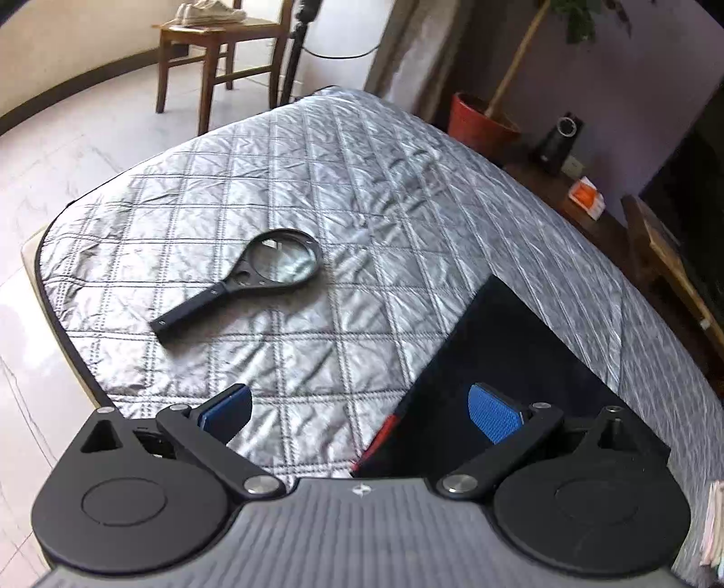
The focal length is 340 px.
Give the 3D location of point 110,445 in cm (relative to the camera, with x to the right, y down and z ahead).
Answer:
(-7.3, 4.0, 7.2)

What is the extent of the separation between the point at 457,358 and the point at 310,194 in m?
0.233

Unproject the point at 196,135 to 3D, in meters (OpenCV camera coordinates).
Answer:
(-0.607, -0.637, 1.035)

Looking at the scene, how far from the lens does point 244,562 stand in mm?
38

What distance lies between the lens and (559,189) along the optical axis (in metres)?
0.968

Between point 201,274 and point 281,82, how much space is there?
49.75 inches

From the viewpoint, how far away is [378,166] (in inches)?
17.04

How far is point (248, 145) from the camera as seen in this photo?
389 mm

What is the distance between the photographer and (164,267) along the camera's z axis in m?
0.259

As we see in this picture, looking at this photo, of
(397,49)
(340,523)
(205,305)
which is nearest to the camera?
(340,523)

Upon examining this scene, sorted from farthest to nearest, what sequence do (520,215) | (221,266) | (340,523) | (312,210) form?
(520,215), (312,210), (221,266), (340,523)

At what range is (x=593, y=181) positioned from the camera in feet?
3.539

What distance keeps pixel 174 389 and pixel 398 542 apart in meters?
0.215

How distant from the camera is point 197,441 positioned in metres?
0.074

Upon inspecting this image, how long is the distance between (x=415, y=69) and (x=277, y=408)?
110.9 centimetres

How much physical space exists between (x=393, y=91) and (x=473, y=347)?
1.031 metres

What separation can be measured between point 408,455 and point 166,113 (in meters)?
1.514

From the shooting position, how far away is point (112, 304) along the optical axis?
0.739 feet

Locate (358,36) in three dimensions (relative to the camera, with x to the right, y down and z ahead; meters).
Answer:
(-0.005, -0.881, 0.841)

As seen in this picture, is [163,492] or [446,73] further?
[446,73]

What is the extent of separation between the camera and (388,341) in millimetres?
282

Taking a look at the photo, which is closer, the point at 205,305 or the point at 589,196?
the point at 205,305

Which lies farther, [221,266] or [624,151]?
[624,151]
